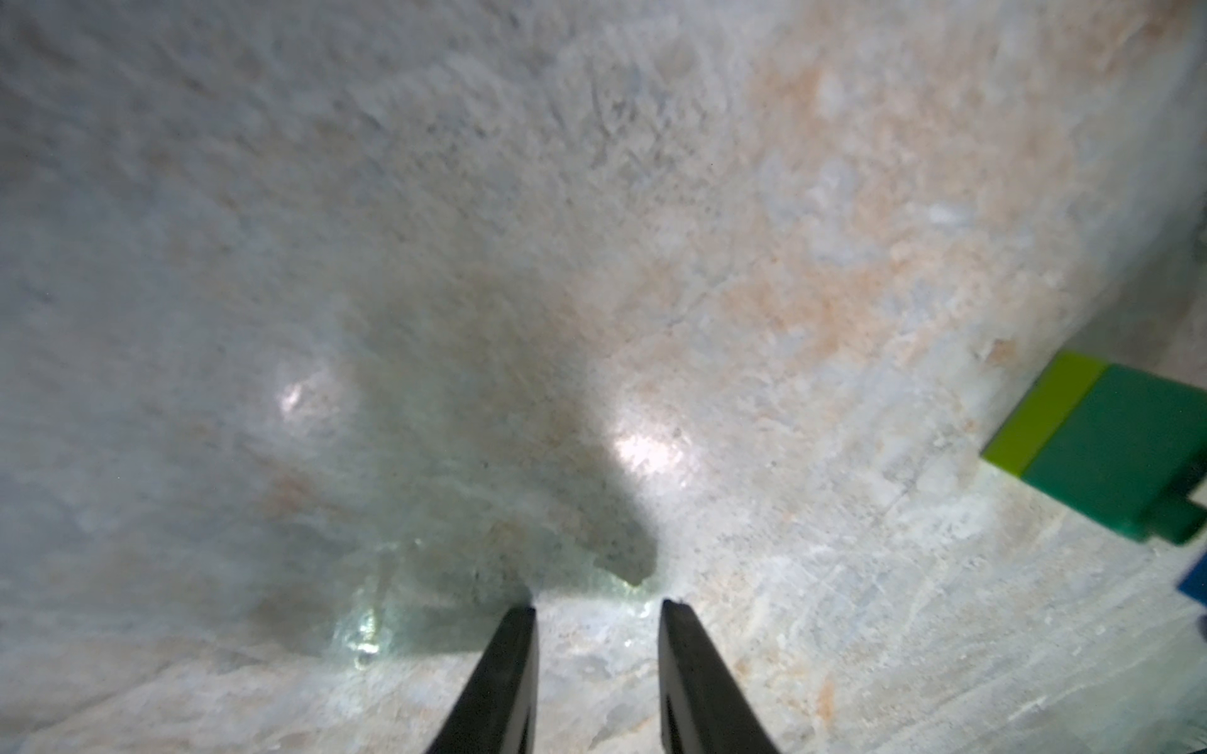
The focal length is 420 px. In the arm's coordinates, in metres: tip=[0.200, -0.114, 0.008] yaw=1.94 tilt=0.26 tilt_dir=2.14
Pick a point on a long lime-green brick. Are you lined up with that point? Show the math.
Long lime-green brick: at (1075, 370)
Where the gripper would land: (592, 608)
Gap right in the picture ≈ 0.122 m
Gap up in the picture ≈ 0.045 m
Picture right, in the arm's axes = (cos(yaw), sin(yaw)) = (cos(1.94), sin(1.94)) = (-0.361, 0.933)
Picture up, in the arm's axes = (-sin(yaw), cos(yaw)) = (-0.933, -0.361)
Move = gap right * picture right + gap up * picture up = 0.122 * (-0.361, 0.933) + 0.045 * (-0.933, -0.361) = (-0.086, 0.098) m
New position = tip + move = (0.200, -0.114) + (-0.086, 0.098) = (0.114, -0.016) m
Length of the move = sqrt((-0.086)^2 + 0.098^2) = 0.130 m
Lined up (within 0.02 m)? 0.130 >= 0.02, so no
